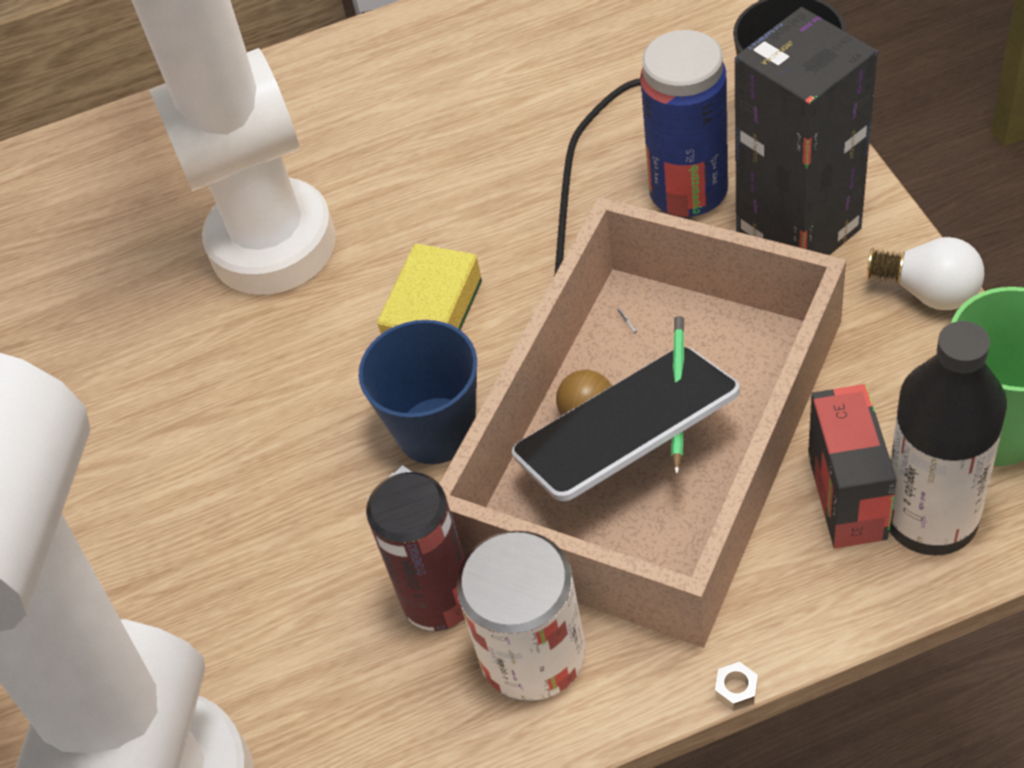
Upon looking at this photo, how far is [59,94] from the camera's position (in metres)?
2.533

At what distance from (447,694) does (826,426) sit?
31.8cm

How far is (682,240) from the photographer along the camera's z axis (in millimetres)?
1178

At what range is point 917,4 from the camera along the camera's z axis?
2.533m

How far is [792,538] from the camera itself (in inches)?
42.69

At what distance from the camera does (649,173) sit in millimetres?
1257

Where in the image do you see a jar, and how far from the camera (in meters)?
[685, 122], 1.178 meters

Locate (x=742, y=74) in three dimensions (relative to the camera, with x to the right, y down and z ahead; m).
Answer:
(0.168, -0.225, 1.108)

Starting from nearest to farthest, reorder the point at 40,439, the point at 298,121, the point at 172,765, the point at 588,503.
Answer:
1. the point at 40,439
2. the point at 172,765
3. the point at 588,503
4. the point at 298,121

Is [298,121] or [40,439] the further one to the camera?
[298,121]

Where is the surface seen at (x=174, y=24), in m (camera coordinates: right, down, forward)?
(-0.228, -0.242, 1.027)

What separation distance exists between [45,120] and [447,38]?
1.338 m

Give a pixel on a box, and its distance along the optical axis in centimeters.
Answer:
(851, 466), 101.8 centimeters

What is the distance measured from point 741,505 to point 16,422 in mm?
507

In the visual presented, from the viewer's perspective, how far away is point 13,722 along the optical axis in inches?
42.37

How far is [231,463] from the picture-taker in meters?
1.184

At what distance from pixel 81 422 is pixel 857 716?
131.6cm

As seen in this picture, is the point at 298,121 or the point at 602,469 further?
the point at 298,121

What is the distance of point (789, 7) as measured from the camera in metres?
1.260
